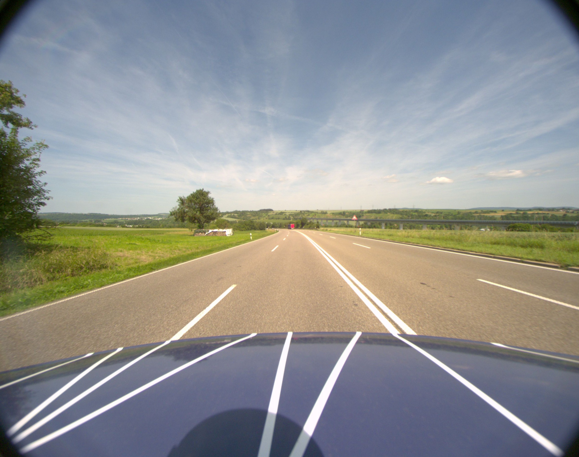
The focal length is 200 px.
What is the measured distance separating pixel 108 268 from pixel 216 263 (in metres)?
4.13

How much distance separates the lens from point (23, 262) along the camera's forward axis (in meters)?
6.92

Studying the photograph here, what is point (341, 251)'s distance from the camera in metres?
13.2

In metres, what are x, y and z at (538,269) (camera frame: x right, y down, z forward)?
(8.14, 1.28, 6.68)

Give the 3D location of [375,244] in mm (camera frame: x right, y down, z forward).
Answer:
(7036, 1111, 16942)

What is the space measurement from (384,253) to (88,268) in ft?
44.1

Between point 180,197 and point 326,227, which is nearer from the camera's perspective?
point 180,197

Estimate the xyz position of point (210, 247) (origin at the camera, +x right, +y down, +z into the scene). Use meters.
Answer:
(-7.10, 1.51, 17.95)

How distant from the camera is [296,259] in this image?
10403 mm

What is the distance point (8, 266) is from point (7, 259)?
2.20 ft

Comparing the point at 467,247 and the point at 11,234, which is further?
the point at 467,247

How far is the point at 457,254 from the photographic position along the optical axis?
10156mm

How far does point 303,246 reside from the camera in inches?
670

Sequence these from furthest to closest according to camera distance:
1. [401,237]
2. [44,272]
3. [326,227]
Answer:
[326,227] → [401,237] → [44,272]

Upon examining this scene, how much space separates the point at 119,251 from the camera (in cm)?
1196

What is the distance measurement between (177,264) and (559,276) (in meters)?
13.9

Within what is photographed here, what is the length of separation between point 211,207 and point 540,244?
51.5 metres

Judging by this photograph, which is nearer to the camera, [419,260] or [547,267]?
[547,267]

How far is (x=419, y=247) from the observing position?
43.9ft

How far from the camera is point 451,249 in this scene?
36.1 feet

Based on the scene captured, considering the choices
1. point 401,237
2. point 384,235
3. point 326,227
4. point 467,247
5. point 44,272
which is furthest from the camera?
point 326,227

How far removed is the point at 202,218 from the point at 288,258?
43161mm

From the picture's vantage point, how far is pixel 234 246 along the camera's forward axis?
1904 centimetres
